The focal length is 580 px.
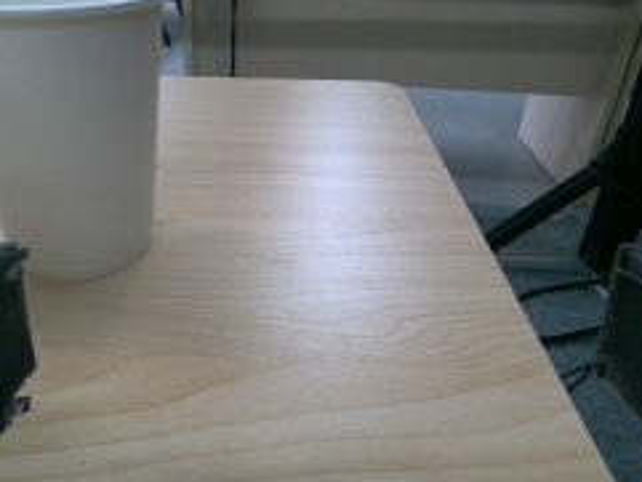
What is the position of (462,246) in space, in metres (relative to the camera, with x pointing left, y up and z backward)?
(-0.065, -0.002, -0.277)

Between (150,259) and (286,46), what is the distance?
4.652 ft

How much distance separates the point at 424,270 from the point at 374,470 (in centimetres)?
10.8

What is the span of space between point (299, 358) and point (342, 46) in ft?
4.86

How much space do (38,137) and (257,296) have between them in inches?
3.97

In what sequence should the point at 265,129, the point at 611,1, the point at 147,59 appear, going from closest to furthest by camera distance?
the point at 147,59, the point at 265,129, the point at 611,1

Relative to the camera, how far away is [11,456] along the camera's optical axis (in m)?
0.16

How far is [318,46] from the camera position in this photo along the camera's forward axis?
1.57 meters

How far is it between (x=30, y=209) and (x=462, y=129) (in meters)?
2.33

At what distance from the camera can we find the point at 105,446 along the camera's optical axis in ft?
0.54

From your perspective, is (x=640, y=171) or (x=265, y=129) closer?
(x=265, y=129)

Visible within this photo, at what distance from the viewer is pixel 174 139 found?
366 mm

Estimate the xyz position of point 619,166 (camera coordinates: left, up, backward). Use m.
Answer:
(-0.659, 0.167, -1.349)

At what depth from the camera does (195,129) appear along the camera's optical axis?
38.4 centimetres

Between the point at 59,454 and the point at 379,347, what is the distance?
111mm

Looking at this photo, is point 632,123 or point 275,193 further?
point 632,123

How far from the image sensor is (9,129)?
0.19 metres

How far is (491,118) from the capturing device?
2.51 meters

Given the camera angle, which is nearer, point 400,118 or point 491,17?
point 400,118

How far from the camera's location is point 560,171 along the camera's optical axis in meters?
1.97

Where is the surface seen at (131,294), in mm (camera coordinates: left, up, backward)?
(76, -21, -226)

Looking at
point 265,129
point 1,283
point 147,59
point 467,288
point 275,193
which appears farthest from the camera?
point 265,129

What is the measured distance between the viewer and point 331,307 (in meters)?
0.23
